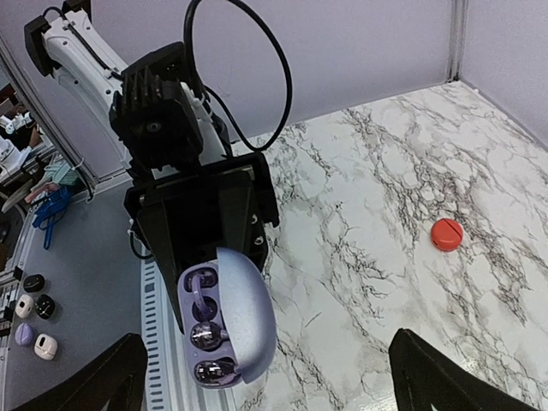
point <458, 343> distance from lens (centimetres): 28.0
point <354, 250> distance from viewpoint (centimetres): 40.3
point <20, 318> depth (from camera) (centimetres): 44.2
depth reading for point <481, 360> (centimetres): 25.6
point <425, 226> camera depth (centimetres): 39.7
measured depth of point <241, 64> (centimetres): 57.1
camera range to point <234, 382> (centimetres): 11.3
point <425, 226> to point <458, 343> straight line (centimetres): 18.0
